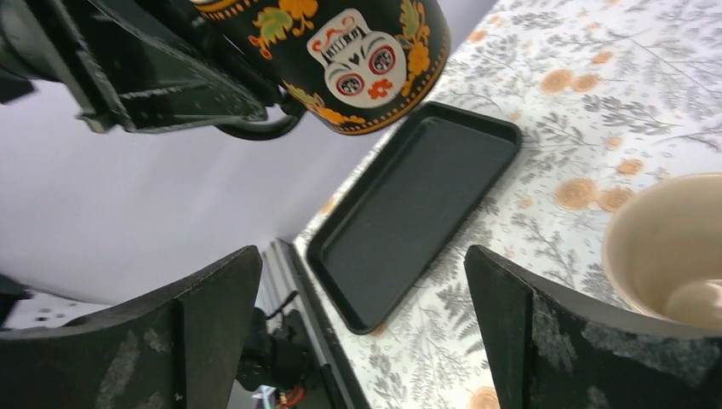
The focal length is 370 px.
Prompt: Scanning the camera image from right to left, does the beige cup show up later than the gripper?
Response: no

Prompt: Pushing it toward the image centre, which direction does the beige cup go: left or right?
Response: left

